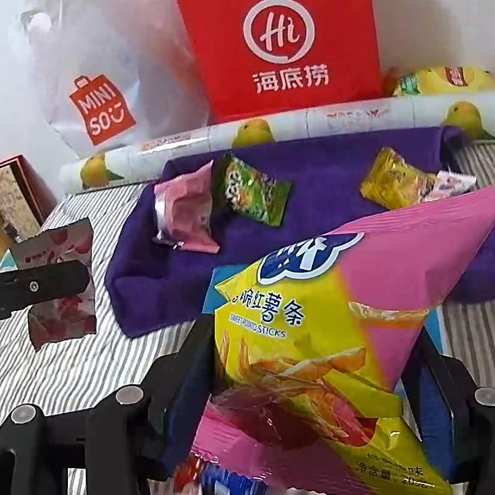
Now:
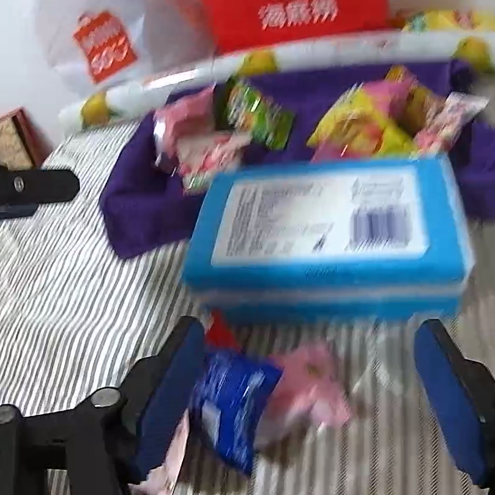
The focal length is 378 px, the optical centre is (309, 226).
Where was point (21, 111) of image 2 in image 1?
[19, 159]
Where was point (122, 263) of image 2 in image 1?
[129, 340]
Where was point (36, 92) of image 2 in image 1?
[34, 143]
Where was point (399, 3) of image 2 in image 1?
[391, 61]
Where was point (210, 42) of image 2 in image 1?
[205, 105]
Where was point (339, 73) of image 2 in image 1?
[333, 142]
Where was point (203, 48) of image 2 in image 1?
[199, 110]
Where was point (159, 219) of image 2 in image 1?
[163, 301]
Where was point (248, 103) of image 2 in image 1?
[244, 180]
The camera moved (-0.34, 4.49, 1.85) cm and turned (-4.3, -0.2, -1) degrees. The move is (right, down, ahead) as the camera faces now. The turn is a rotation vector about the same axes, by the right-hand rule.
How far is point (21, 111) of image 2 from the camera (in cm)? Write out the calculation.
Match in image 1: (19, 159)
Lens distortion: too large to triangulate
Depth by eye: about 65.7 cm
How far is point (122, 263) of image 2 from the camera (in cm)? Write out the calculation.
Match in image 1: (129, 340)
Lens distortion: too large to triangulate
Depth by eye: about 29.5 cm
